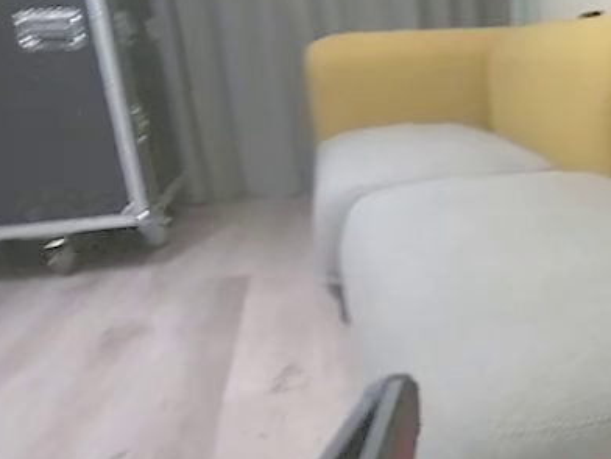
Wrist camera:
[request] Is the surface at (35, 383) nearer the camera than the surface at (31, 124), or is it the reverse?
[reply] the surface at (35, 383)
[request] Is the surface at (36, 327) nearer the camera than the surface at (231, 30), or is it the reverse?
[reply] the surface at (36, 327)
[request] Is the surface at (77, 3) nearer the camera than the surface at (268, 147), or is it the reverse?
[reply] the surface at (77, 3)
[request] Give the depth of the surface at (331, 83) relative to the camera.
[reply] roughly 2.78m
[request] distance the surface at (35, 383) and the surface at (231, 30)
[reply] roughly 2.13m
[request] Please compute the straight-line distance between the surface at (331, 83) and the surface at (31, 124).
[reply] roughly 0.89m
